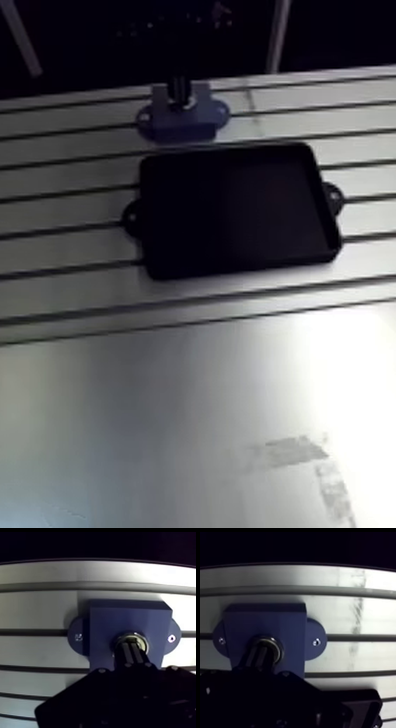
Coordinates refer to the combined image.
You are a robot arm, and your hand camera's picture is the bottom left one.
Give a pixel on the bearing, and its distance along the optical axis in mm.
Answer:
[133,637], 176 mm

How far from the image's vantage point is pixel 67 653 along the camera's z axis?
0.22 m

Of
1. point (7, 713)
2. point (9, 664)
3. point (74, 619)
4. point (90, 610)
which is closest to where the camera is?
point (90, 610)

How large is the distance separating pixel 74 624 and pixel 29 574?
6.5 centimetres

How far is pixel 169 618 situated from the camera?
17.5 cm

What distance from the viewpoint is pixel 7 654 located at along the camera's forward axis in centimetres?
21.8

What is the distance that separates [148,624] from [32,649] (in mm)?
127

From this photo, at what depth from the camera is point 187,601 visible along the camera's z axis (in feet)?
0.63

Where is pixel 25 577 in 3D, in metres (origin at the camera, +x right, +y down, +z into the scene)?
(-0.069, -0.050, 0.179)

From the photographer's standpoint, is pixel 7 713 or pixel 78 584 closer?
pixel 78 584

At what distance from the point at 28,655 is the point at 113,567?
5.26 inches

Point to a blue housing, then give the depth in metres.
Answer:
(128,618), 0.175 metres

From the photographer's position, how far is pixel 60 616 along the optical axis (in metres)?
0.20

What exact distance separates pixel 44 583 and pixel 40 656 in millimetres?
84

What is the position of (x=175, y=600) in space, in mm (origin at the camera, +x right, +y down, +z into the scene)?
(80, -30, 193)

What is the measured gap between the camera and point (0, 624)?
0.657ft

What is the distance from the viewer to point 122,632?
0.18 metres

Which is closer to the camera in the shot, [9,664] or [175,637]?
[175,637]

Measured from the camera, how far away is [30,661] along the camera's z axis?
0.730 feet
